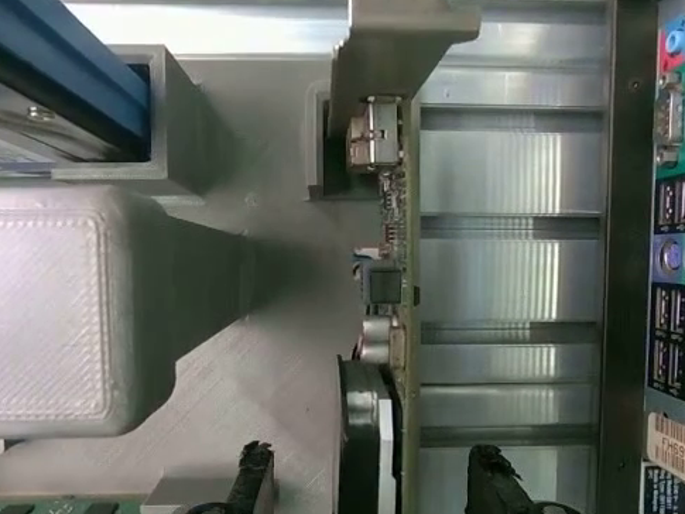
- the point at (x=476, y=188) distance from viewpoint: 206 mm
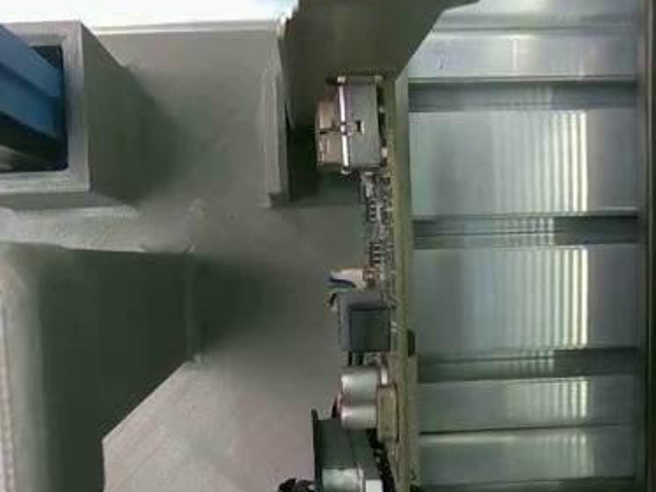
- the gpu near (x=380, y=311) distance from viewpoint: 127 mm
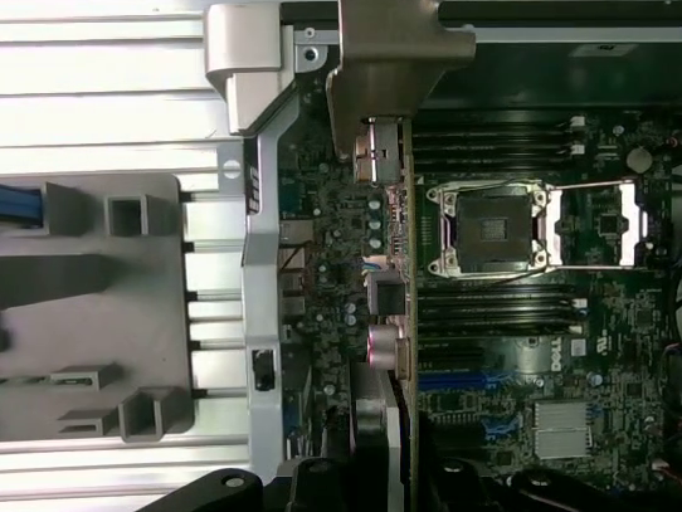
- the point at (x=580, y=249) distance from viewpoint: 378 mm
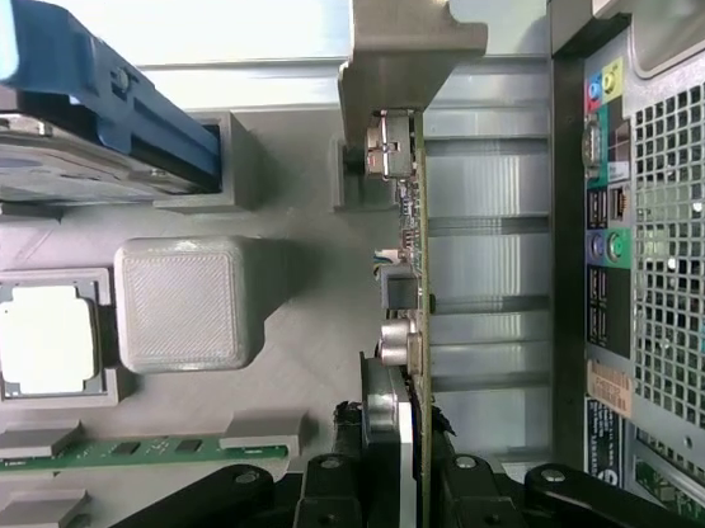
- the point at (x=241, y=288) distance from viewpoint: 106 mm
